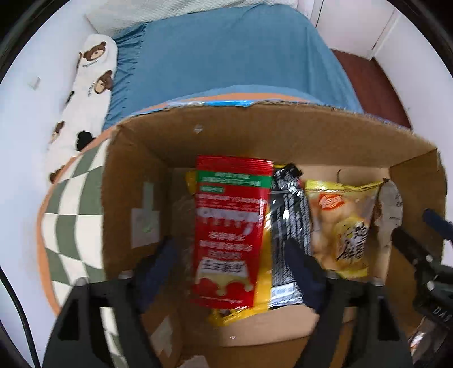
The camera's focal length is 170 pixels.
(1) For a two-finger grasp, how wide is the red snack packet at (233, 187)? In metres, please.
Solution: ~0.052 m.
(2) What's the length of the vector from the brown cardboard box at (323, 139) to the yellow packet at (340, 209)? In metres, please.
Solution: ~0.071 m.
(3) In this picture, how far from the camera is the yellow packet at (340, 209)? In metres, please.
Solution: ~0.141 m.
